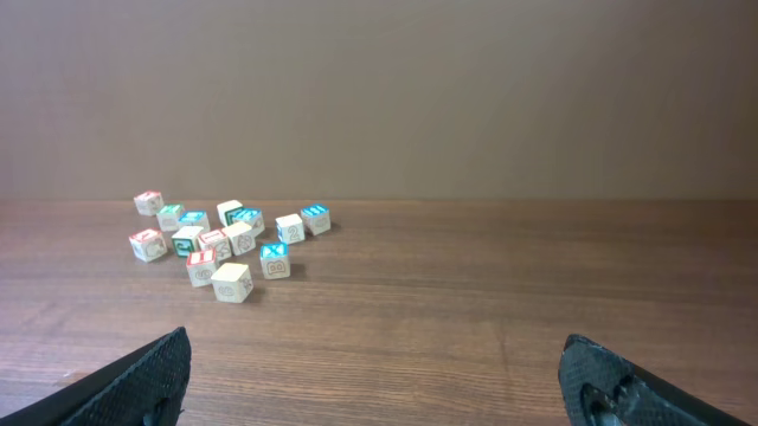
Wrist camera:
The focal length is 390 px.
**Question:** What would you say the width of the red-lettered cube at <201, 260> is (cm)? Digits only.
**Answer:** 3.3

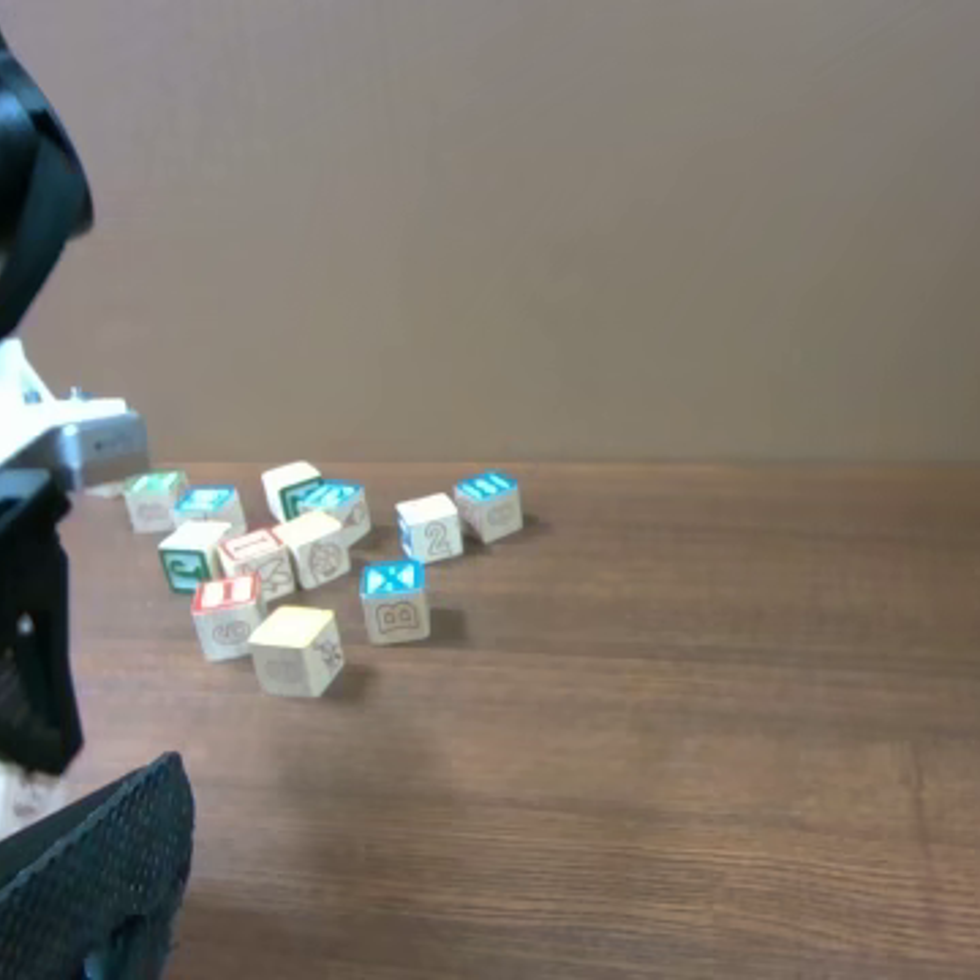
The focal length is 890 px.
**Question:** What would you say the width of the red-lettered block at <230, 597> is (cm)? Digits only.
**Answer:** 3.3

